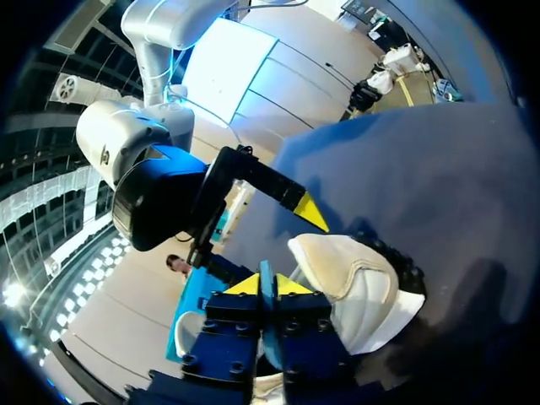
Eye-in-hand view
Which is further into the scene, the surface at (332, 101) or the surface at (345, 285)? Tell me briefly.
The surface at (332, 101) is the farther one.
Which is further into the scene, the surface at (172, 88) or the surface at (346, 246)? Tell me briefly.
The surface at (172, 88) is the farther one.
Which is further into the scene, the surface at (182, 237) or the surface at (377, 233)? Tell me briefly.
The surface at (182, 237) is the farther one.
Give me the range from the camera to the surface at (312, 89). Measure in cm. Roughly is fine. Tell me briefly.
Roughly 178 cm.
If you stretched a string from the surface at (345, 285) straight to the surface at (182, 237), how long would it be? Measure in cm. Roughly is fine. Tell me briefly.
285 cm or so.
